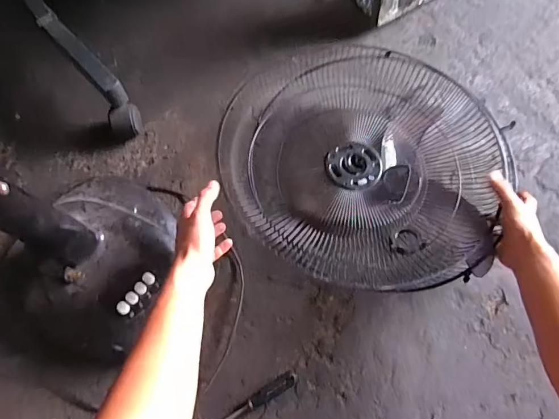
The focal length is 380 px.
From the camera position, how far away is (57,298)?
22.04 inches

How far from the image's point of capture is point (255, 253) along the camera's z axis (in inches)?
24.97

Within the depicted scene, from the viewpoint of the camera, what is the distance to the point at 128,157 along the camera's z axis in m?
0.72

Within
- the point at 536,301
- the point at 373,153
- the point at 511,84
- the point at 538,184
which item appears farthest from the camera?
the point at 511,84

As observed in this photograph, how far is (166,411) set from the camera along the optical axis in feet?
1.03

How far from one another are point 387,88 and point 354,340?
45.3cm

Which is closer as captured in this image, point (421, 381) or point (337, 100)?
point (421, 381)

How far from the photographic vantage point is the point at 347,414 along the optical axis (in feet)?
1.88

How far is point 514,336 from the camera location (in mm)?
610

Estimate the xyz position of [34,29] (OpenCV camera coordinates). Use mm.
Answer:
(-464, -341, 714)

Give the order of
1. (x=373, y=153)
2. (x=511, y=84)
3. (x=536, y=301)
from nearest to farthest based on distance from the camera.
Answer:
(x=536, y=301) < (x=373, y=153) < (x=511, y=84)

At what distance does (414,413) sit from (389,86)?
55.4 centimetres

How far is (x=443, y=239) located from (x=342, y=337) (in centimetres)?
22.0

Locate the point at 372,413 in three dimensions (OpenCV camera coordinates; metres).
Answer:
(0.141, 0.308, 0.572)

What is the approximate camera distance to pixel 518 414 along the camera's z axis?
0.57 meters

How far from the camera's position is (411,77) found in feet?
2.28

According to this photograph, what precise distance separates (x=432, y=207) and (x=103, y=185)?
0.54 meters

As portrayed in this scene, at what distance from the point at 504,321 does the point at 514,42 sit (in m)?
0.61

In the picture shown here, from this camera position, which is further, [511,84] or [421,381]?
[511,84]

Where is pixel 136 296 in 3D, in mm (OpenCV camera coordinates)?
(-215, 131, 567)

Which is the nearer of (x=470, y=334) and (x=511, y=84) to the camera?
(x=470, y=334)

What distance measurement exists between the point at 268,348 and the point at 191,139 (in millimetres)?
410

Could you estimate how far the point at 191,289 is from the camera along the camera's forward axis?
0.41 meters
